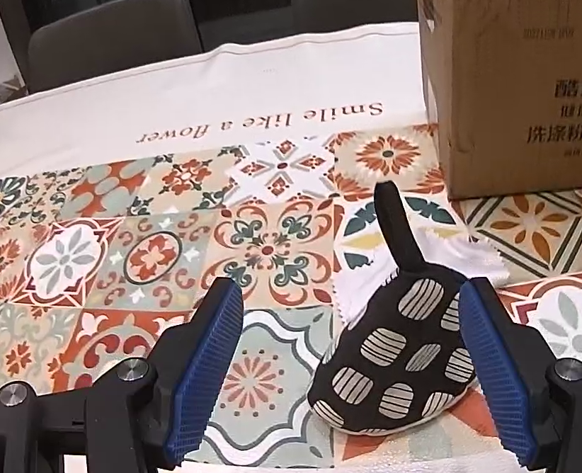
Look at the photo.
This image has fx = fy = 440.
- distance from camera to the point at 508,66: 21 cm
- sensor-to-point at 260,404 distance: 22 cm
- depth order the point at 579,39 vs the point at 357,135 - farther: the point at 357,135
- distance from the point at 321,380 to the point at 508,66: 20 cm
